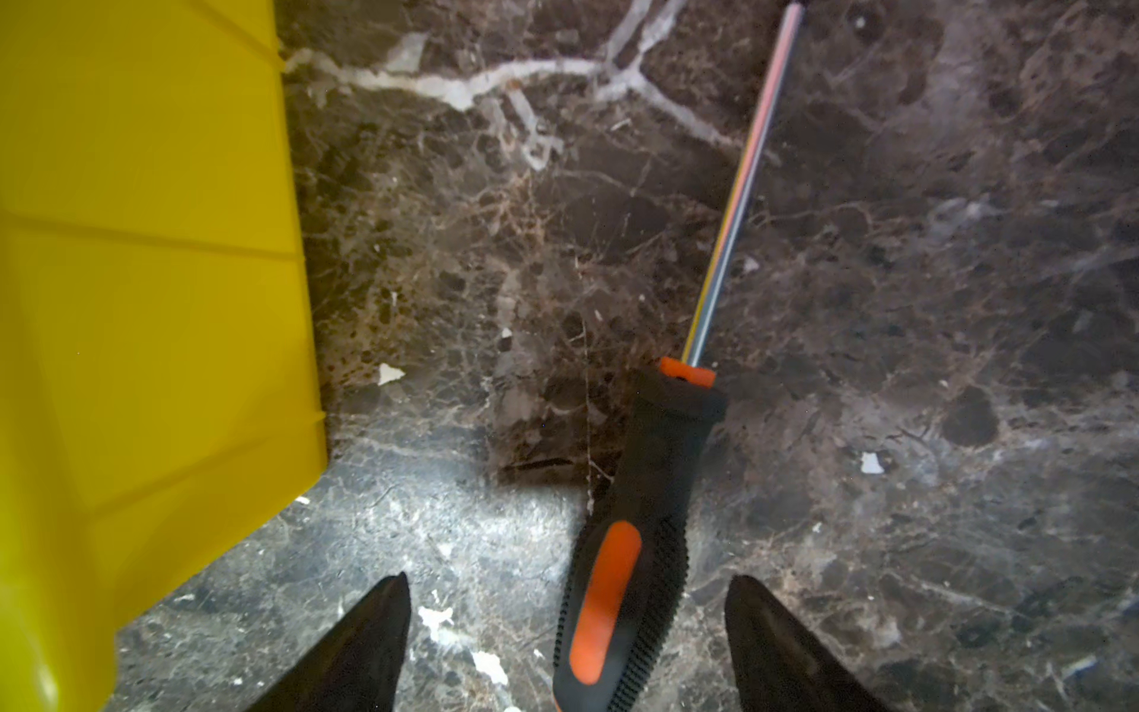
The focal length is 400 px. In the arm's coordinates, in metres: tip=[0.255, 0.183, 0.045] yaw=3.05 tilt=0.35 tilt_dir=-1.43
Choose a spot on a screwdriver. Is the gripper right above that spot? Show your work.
Screwdriver: at (642, 523)
Where the gripper would land: (569, 520)
Offset right in the picture ~ 0.020 m
Offset up in the picture ~ 0.012 m
Picture right, in the arm's axes = (cos(yaw), sin(yaw)) = (cos(3.05), sin(3.05)) = (-0.996, 0.091)
Picture up, in the arm's axes = (-sin(yaw), cos(yaw)) = (-0.091, -0.996)
Move = offset right * picture right + offset up * picture up = 0.020 * (-0.996, 0.091) + 0.012 * (-0.091, -0.996) = (-0.021, -0.010) m
New position = tip + move = (0.255, 0.183) + (-0.021, -0.010) = (0.234, 0.173) m
Distance to move = sqrt((-0.021)**2 + (-0.010)**2) = 0.023 m
Lined up (within 0.02 m)? 0.023 >= 0.02, so no
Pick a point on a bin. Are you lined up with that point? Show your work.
Bin: at (155, 310)
Where the gripper would land: (569, 520)
Offset right in the picture ~ -0.071 m
Offset up in the picture ~ 0.062 m
Picture right, in the arm's axes = (cos(yaw), sin(yaw)) = (cos(3.05), sin(3.05)) = (-0.996, 0.091)
Picture up, in the arm's axes = (-sin(yaw), cos(yaw)) = (-0.091, -0.996)
Move = offset right * picture right + offset up * picture up = -0.071 * (-0.996, 0.091) + 0.062 * (-0.091, -0.996) = (0.065, -0.068) m
New position = tip + move = (0.255, 0.183) + (0.065, -0.068) = (0.320, 0.115) m
Distance to move = sqrt(0.065**2 + (-0.068)**2) = 0.094 m
Lined up (within 0.02 m)? 0.094 >= 0.02, so no
